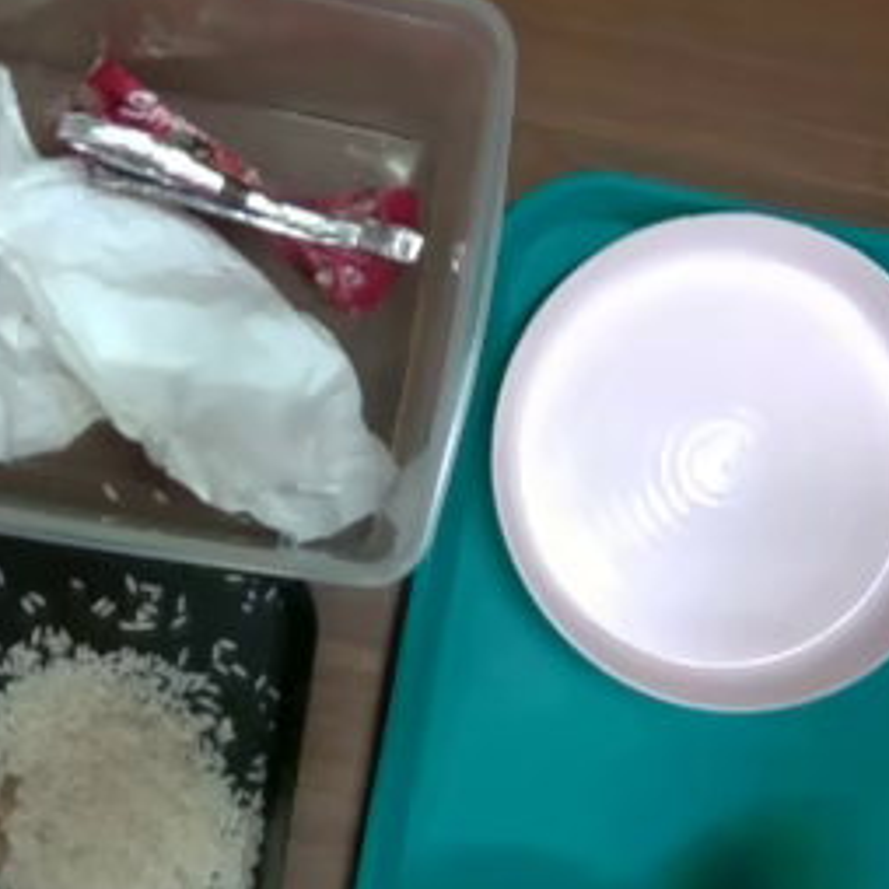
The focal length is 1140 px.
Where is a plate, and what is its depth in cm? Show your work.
Position in the image: (733, 414)
Edge pixels: (735, 215), (735, 708)
Size in pixels = 708 - 215 = 493 px
True size ≈ 18.7 cm
Depth = focal length * true size / size in pixels = 1140 * 18.7 / 493 = 43.2 cm
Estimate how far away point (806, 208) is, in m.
0.46
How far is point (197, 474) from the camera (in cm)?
39.4
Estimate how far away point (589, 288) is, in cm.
43.0
